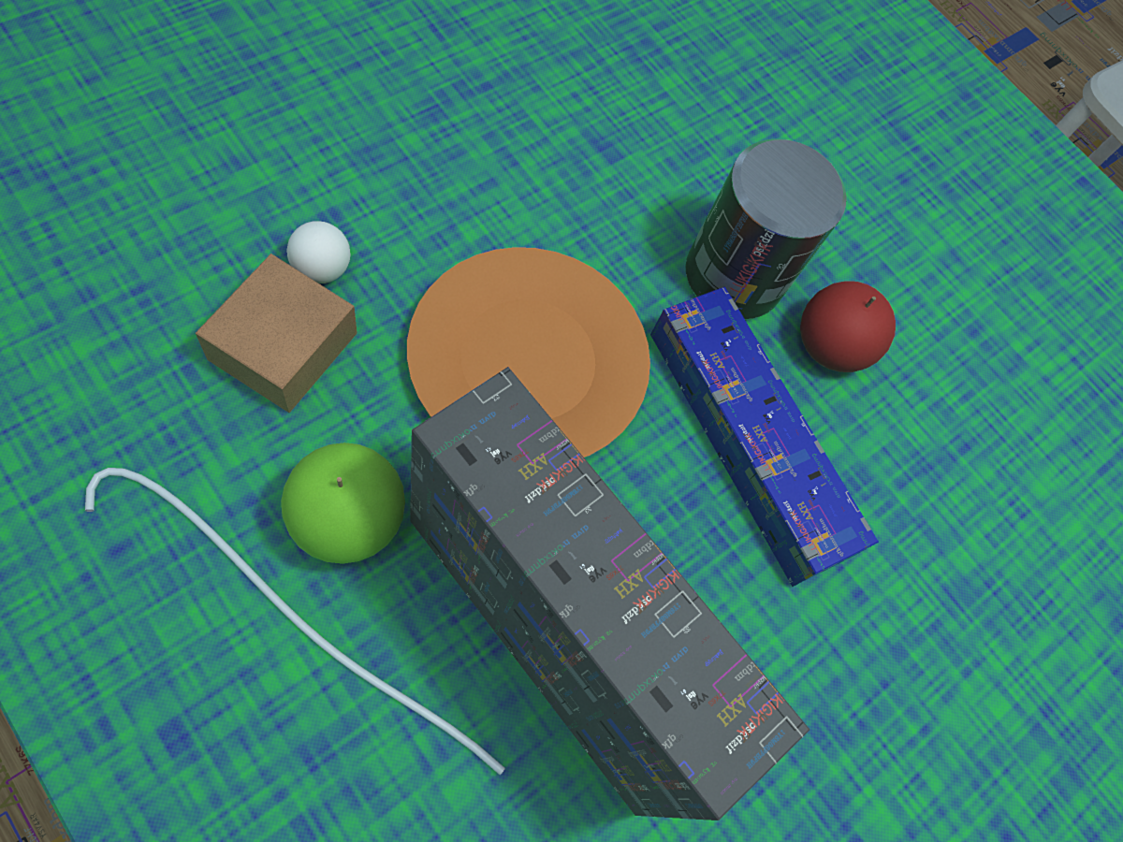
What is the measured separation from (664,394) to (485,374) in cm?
12.2

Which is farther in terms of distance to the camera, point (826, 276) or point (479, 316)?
point (826, 276)

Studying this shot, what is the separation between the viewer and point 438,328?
1.933 feet

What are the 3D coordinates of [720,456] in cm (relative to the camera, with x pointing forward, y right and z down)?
(59.5, 10.5, 2.3)

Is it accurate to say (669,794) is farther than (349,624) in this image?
No

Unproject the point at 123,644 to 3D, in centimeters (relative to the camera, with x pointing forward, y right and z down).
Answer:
(49.6, -24.1, 12.3)

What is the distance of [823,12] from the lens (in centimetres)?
77.7

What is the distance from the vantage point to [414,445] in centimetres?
42.7

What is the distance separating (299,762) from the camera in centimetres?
48.8

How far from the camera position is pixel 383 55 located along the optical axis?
2.242 ft

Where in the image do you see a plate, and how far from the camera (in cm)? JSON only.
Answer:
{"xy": [535, 336], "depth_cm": 60.6}

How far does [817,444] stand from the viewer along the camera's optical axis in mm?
570

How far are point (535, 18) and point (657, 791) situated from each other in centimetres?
58.2

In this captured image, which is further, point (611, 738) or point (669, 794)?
point (611, 738)

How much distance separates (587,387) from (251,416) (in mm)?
213

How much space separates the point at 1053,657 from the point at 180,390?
0.578 metres

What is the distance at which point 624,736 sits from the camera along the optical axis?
41.7cm

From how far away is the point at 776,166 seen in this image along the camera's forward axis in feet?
1.831
